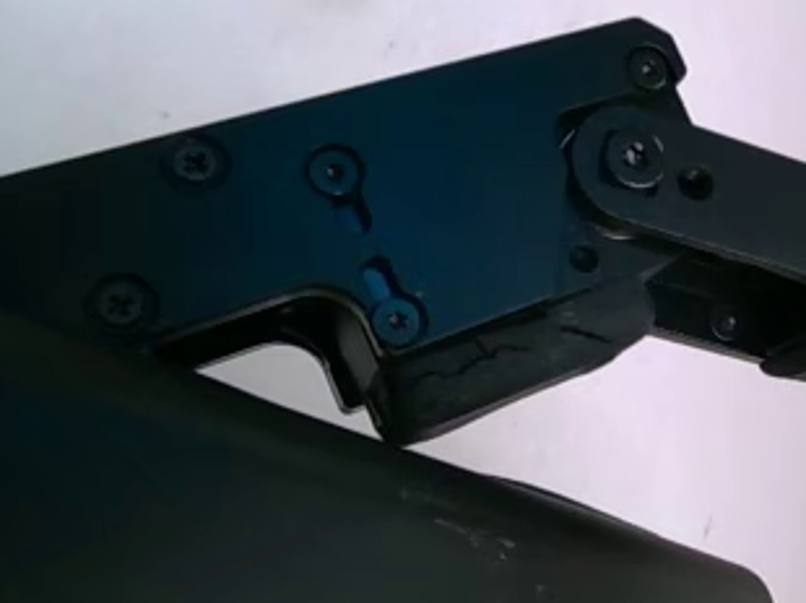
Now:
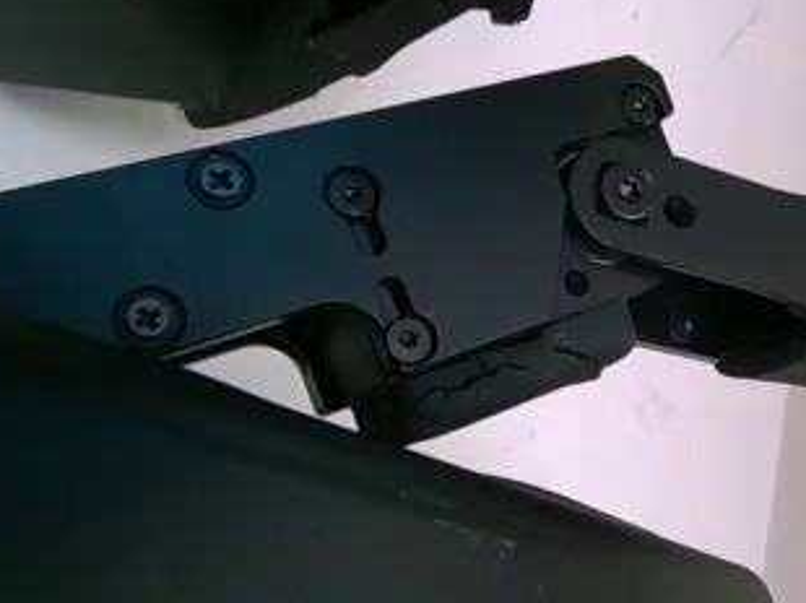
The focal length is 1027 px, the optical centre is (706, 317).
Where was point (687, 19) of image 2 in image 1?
out of view
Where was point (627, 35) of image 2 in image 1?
out of view
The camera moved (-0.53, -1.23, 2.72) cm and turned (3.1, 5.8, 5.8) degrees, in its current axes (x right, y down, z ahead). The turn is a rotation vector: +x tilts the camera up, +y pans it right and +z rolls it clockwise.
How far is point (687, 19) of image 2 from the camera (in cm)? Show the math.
Match in image 1: out of view, so can't triangulate
Estimated depth ~ 57.2 cm
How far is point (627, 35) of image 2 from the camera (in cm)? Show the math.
Match in image 1: out of view, so can't triangulate
Estimated depth ~ 48.5 cm
